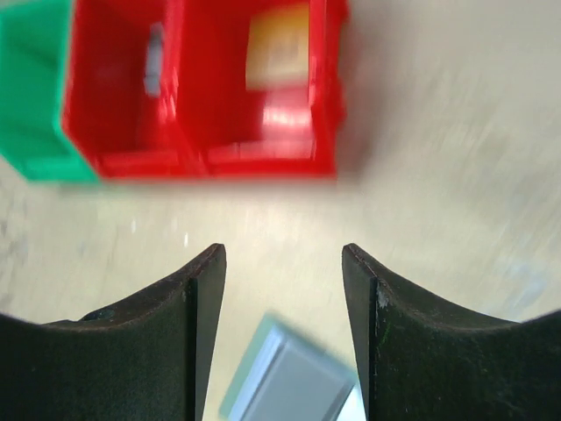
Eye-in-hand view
Not the pixel distance, the real one: how far is the surface at (545, 216) from the surface at (465, 101), in centimetres? A straight line from the surface at (545, 216) to the surface at (465, 101) would be 9.8 cm long.
10 cm — is the surface at (516, 122) closer than that to the camera? no
Need depth of the surface at (458, 30) from the camera. Answer in centimetres. In this image, the depth of the surface at (458, 30) is roughly 26.0 cm.
depth of the surface at (282, 346)
Answer in centimetres. The depth of the surface at (282, 346) is 29.1 cm.
The surface at (545, 216) is how far from the camera, in centimetres? Looking through the camera, the surface at (545, 216) is about 22.9 cm away.
Estimate how far from the lens the surface at (255, 363) is. Answer in centimetres. The camera is separated from the surface at (255, 363) by 29.9 cm.
What depth does the camera see the surface at (465, 101) at, in centimetres? From where the picture was taken, the surface at (465, 101) is about 25.4 cm away.
What's the depth of the surface at (415, 122) in this frame, in centimetres? The range from the camera to the surface at (415, 122) is 26.7 cm.
